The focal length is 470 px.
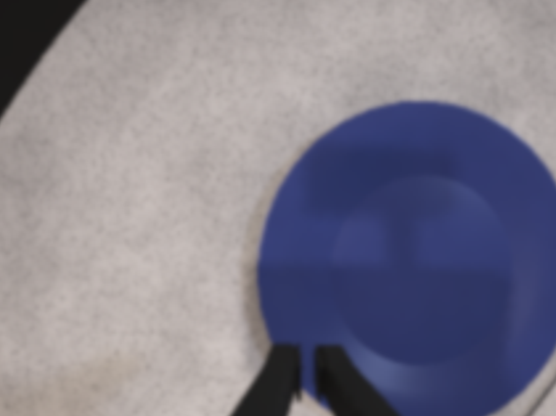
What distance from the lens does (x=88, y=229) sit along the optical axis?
0.368m

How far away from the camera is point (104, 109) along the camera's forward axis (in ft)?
1.211

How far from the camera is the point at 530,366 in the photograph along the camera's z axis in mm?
340

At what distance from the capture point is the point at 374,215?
1.179 ft

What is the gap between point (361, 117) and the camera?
13.48 inches

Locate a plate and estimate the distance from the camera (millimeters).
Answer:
(422, 260), 358 millimeters

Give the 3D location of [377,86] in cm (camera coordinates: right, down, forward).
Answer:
(7.8, -9.9, 36.5)

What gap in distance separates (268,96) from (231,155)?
5.5 cm

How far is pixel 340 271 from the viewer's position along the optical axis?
36.0 cm

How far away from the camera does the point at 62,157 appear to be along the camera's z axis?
369mm

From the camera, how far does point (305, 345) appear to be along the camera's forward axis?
348 mm

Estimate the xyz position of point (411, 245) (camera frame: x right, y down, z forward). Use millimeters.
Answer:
(105, 27, 359)
